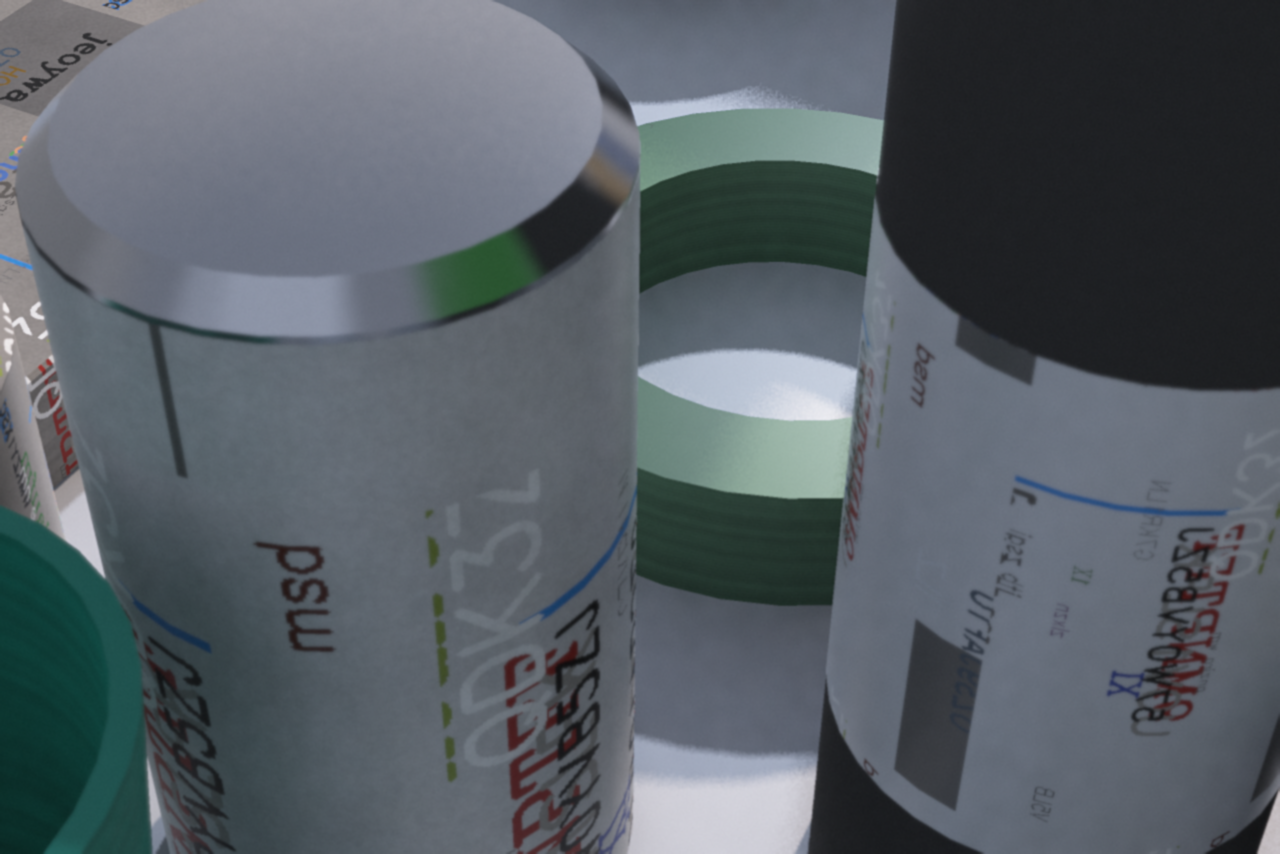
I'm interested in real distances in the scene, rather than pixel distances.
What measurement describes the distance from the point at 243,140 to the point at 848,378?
0.600 ft

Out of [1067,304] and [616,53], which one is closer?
[1067,304]

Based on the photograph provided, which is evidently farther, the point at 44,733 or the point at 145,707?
the point at 145,707

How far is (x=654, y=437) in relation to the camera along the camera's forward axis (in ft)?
1.055

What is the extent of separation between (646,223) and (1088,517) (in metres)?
0.189

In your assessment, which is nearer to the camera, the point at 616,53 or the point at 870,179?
the point at 870,179

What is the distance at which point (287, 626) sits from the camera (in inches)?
8.51

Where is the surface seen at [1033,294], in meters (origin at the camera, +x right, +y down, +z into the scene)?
(0.037, -0.013, 0.190)

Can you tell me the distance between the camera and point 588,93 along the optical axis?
0.706 feet

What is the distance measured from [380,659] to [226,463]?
0.031m

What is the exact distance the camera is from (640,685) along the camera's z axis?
0.314 meters

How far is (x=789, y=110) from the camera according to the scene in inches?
15.58

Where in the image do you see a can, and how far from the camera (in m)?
(357,416), 0.197 m

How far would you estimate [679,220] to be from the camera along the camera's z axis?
0.385 m

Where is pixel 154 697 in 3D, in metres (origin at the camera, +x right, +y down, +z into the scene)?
(-0.058, 0.032, 0.240)

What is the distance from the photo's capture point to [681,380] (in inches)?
14.57

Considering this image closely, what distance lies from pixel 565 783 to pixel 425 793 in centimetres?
2.1

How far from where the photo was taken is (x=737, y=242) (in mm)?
394
